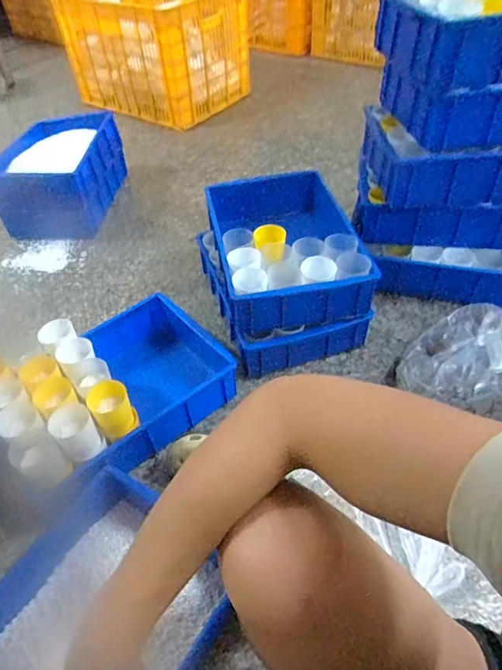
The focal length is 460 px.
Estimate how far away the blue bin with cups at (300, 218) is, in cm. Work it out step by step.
Opposite edges: (226, 297), (378, 270)
Real span: about 31.3 cm
Span in the image = sqrt((378 - 226)^2 + (297 - 270)^2) = 154 px
Depth = focal length * real span / span in the image = 460 * 31.3 / 154 = 93.5 cm
